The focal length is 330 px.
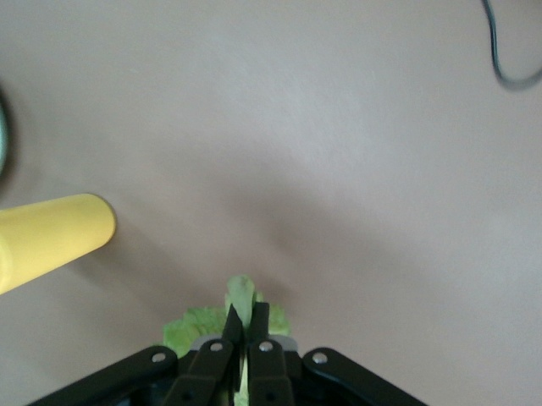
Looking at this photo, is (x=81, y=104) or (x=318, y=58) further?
(x=81, y=104)

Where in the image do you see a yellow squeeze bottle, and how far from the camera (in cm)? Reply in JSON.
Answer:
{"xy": [50, 236], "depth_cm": 27.4}

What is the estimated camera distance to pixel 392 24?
31.5 centimetres

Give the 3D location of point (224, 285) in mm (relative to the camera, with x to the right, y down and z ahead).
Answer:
(-54, 91, 366)

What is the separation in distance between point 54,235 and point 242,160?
0.184m

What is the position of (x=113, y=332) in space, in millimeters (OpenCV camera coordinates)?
(-189, 153, 386)

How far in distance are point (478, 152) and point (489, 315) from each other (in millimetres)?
175

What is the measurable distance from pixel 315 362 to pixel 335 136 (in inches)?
10.33

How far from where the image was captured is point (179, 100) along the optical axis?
34.1 cm

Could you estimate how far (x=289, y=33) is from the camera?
32.3 centimetres

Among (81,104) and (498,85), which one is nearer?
(498,85)

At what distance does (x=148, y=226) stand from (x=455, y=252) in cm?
33.1

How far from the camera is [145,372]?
10.2 cm

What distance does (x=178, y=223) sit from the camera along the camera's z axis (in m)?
0.360

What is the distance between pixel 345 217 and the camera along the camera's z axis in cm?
34.6

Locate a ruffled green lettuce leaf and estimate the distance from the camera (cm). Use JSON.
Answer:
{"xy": [241, 292], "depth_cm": 15.7}

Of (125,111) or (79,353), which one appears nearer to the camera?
(125,111)

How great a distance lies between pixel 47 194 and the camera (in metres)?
0.367

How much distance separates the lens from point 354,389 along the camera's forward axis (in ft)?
0.310
